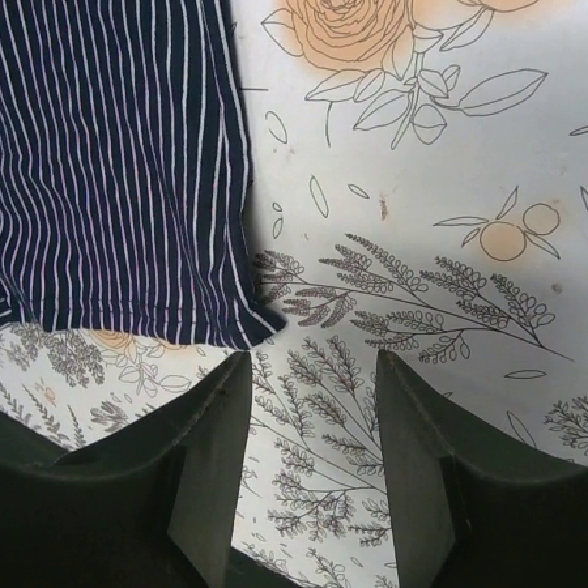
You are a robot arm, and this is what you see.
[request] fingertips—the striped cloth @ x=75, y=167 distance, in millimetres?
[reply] 133
